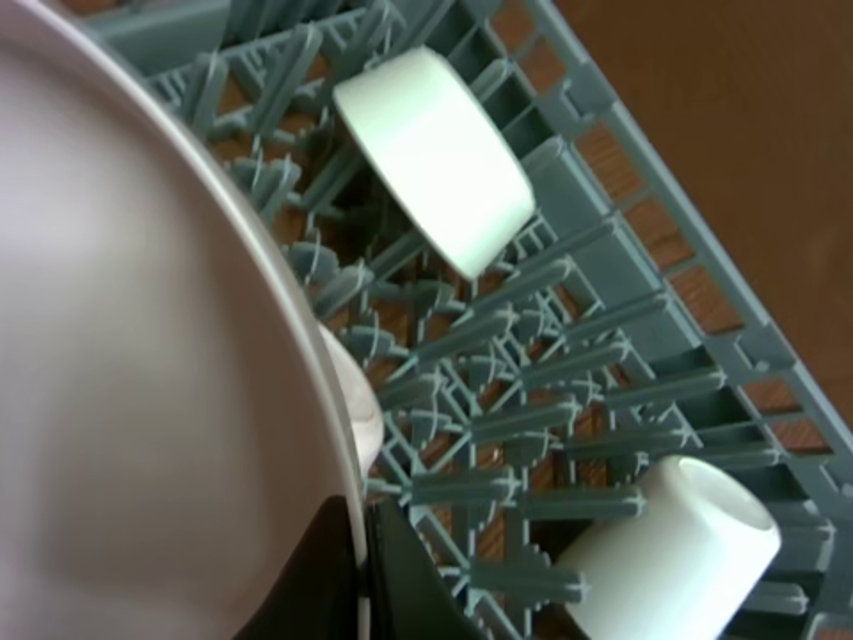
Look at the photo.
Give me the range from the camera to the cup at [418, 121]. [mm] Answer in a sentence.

The camera is 245 mm from the cup at [418, 121].

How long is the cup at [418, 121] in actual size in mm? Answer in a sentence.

That's around 102 mm.

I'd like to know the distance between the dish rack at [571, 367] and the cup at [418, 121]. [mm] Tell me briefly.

Roughly 163 mm.

